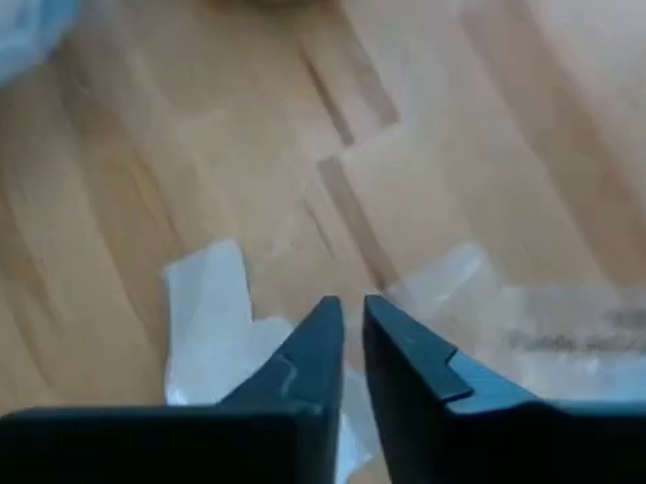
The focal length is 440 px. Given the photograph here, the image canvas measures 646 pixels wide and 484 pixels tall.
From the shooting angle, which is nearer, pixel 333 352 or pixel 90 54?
pixel 333 352

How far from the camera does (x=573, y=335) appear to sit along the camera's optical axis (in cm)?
17.4

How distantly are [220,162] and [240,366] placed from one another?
82mm

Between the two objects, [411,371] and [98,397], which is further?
[98,397]

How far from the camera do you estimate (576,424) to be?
0.114 ft

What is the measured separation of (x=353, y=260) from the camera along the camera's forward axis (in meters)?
0.175

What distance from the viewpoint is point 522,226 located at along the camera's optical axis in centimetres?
18.0

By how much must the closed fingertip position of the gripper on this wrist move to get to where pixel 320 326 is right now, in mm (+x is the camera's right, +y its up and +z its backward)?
(-9, 3, 24)

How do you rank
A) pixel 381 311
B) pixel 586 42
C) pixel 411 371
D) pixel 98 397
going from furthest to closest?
pixel 586 42 → pixel 98 397 → pixel 381 311 → pixel 411 371

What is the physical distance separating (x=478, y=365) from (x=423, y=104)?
5.48 inches

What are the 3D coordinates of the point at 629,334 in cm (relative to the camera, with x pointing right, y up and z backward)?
(12.2, -3.7, -17.5)

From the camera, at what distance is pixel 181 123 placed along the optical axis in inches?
7.04

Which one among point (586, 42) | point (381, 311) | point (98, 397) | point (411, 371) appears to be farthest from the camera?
point (586, 42)

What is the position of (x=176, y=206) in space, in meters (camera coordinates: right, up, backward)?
(-0.059, 0.014, -0.174)

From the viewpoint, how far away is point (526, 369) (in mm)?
172

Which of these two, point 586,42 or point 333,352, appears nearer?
point 333,352

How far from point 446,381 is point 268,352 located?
0.113 metres

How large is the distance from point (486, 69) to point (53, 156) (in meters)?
0.185

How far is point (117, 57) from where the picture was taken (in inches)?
7.13

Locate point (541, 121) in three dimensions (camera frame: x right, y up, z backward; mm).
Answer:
(92, 51, -186)

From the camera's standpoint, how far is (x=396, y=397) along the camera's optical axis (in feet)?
0.250

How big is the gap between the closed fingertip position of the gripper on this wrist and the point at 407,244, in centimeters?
7.4

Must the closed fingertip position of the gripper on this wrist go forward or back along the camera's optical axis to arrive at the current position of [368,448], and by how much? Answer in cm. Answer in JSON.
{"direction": "forward", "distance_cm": 5.5}

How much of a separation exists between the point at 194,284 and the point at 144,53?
10.0 cm

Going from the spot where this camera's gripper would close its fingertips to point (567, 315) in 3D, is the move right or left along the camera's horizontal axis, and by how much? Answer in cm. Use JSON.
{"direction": "right", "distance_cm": 8.9}

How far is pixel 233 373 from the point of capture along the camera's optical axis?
0.166 meters

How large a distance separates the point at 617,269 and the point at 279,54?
166 millimetres
